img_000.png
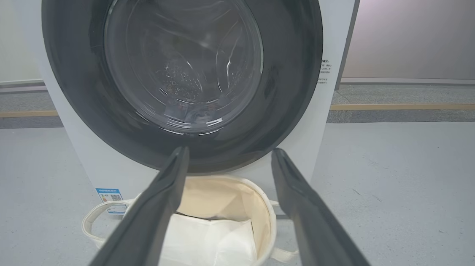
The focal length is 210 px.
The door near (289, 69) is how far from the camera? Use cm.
The picture puts the door near (289, 69) at a depth of 36.4cm.
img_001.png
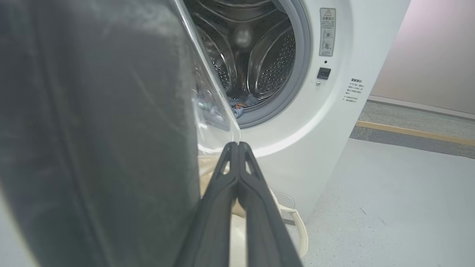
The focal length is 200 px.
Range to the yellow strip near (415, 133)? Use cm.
The camera is separated from the yellow strip near (415, 133) by 111.0cm.
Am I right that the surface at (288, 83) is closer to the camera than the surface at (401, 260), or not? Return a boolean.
true
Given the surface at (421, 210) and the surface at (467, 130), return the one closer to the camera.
Between the surface at (421, 210) and the surface at (467, 130), the one closer to the camera is the surface at (421, 210).
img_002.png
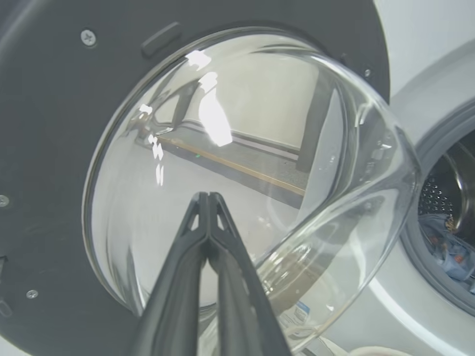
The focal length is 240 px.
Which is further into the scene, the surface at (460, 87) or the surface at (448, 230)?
Of the pair the surface at (460, 87) and the surface at (448, 230), the one farther out is the surface at (448, 230).
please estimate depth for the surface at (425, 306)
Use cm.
The surface at (425, 306) appears at a camera distance of 40.6cm.
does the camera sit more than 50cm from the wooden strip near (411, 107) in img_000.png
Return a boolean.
true
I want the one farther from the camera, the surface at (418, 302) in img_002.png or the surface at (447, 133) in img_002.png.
Of the two, the surface at (418, 302) in img_002.png and the surface at (447, 133) in img_002.png, the farther is the surface at (418, 302) in img_002.png.
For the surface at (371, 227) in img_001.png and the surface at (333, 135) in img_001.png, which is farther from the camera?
Of the surface at (371, 227) in img_001.png and the surface at (333, 135) in img_001.png, the more distant from the viewpoint is the surface at (371, 227) in img_001.png.
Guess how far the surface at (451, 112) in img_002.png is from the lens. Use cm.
The camera is separated from the surface at (451, 112) in img_002.png by 31.8cm.
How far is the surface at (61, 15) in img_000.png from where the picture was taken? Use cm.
The range from the camera to the surface at (61, 15) in img_000.png is 32.1cm.
